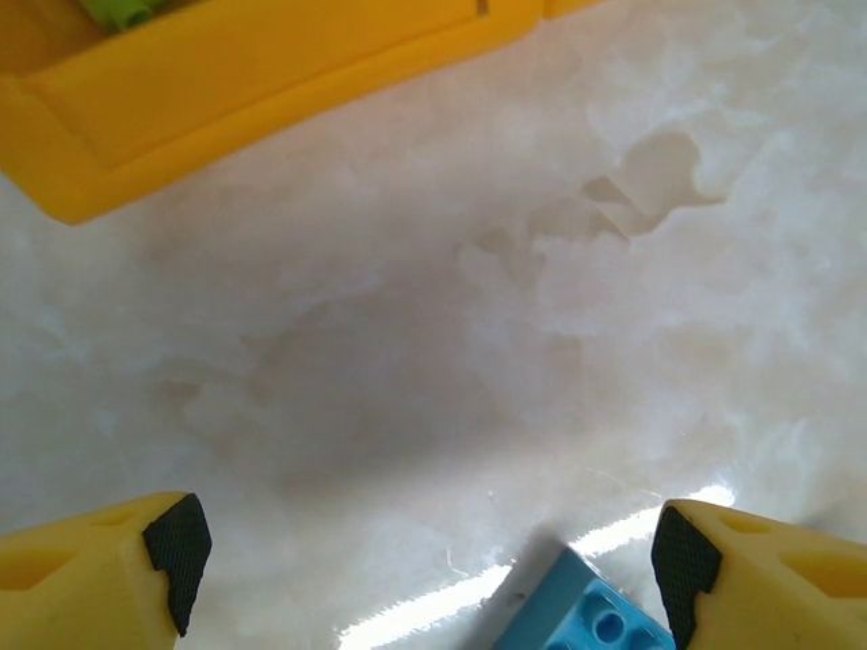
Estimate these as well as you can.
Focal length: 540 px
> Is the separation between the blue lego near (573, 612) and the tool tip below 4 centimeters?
nope
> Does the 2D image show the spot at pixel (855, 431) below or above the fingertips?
above
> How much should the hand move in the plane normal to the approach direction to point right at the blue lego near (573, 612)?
3.7 centimeters right, then 5.1 centimeters down
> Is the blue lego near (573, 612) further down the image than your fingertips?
yep
